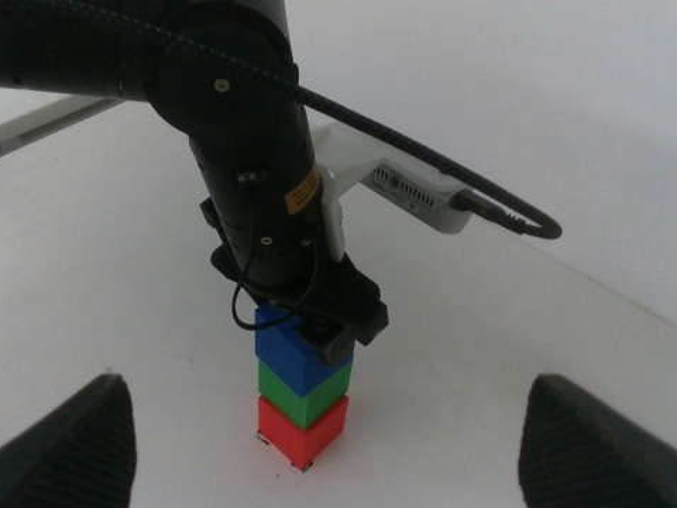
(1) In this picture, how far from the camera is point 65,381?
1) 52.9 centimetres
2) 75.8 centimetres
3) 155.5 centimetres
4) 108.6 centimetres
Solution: 1
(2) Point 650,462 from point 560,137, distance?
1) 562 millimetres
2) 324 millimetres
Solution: 1
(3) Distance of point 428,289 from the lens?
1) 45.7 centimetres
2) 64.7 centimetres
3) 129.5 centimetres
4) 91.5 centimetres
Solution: 2
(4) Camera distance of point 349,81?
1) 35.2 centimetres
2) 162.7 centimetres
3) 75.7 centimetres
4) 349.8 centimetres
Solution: 3
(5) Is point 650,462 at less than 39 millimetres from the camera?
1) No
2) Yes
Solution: 1
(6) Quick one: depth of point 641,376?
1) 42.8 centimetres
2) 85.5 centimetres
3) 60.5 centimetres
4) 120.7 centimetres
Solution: 3
